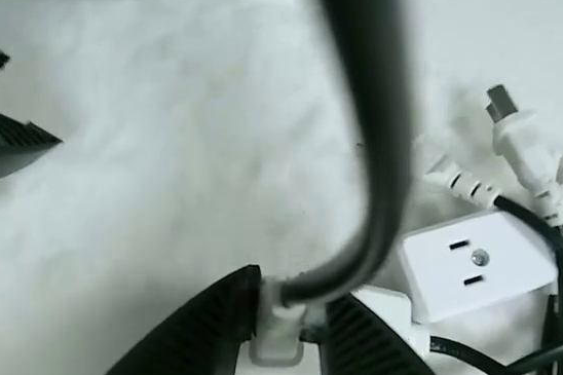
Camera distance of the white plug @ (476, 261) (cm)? about 15.3 cm
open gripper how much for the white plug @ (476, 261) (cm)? about 2.9 cm
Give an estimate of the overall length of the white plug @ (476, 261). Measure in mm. about 47 mm
